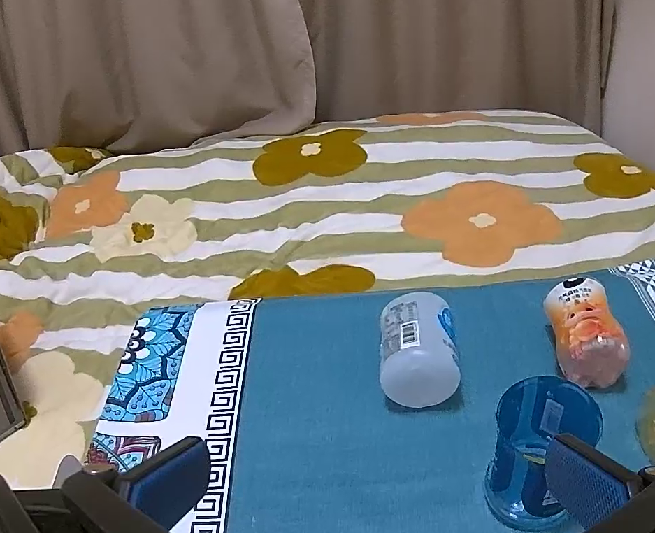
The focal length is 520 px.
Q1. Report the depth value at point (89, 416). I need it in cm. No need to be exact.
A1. About 65 centimetres

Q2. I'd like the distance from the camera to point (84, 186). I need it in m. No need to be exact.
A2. About 1.24 metres

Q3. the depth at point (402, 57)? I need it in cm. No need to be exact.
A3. About 140 centimetres

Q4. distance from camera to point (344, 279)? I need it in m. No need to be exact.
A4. About 0.83 metres

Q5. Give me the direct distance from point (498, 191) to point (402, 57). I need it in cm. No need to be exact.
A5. About 63 centimetres

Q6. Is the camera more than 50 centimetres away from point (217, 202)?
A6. Yes

